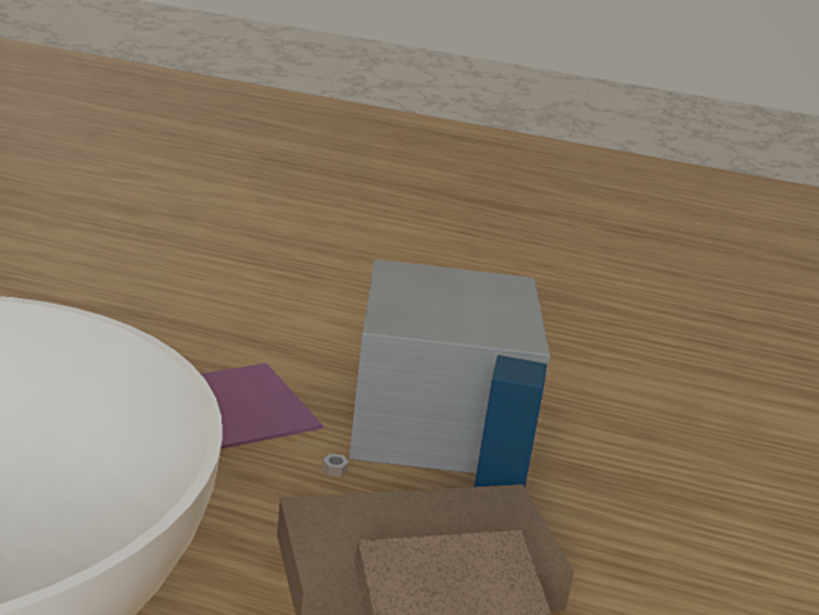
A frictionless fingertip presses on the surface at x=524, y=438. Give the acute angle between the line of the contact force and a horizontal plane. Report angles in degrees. around 0 deg
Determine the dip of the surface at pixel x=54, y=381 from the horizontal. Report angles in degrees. around 65 deg
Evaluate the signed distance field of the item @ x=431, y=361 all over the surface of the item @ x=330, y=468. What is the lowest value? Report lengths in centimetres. around 0.7 cm
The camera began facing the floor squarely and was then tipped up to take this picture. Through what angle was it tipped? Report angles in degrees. around 66 deg
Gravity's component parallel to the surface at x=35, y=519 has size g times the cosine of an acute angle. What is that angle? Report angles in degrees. around 52 deg
